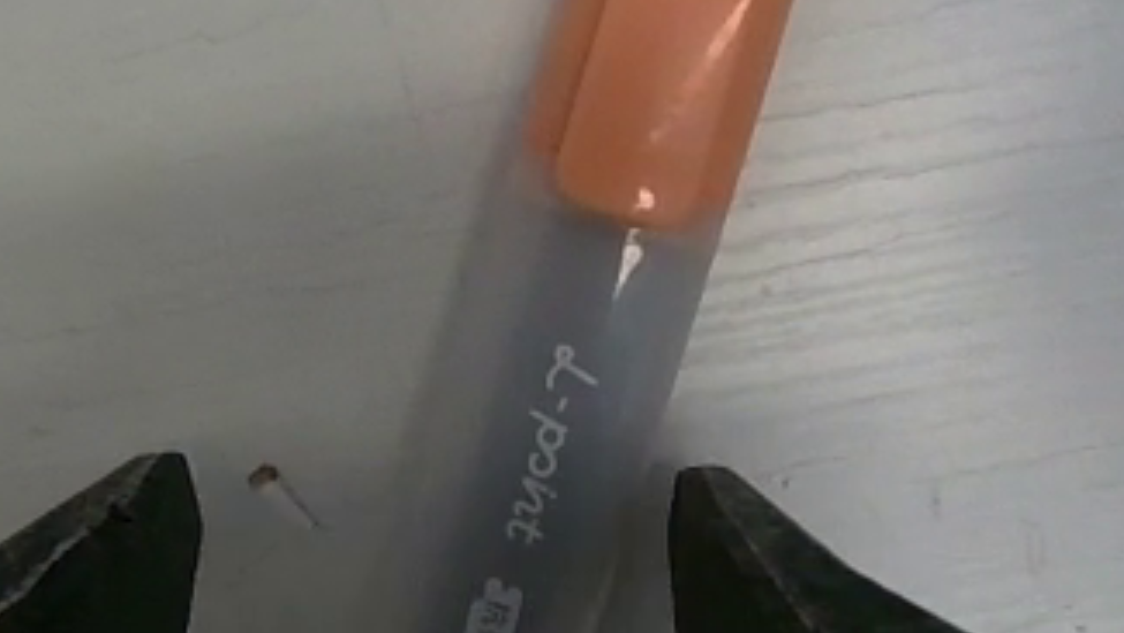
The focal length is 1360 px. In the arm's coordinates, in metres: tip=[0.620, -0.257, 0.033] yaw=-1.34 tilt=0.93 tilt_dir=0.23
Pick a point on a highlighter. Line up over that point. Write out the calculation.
Highlighter: pixel (572, 434)
Spot straight below the gripper: (428, 492)
Gap right in the image ≈ 0.016 m
Gap up in the image ≈ 0.007 m
Image right, in the arm's axes = (cos(yaw), sin(yaw)) = (cos(-1.34), sin(-1.34)) = (0.229, -0.973)
Image up, in the arm's axes = (-sin(yaw), cos(yaw)) = (0.973, 0.229)
Move = gap right · image right + gap up · image up = 0.016 · (0.229, -0.973) + 0.007 · (0.973, 0.229) = (0.010, -0.014) m
Goal = tip + move = (0.620, -0.257) + (0.010, -0.014) = (0.630, -0.271) m
Distance to move = √(0.010² + (-0.014)²) = 0.017 m
Lined up before the move (within 0.02 m)? 0.017 < 0.02, so yes
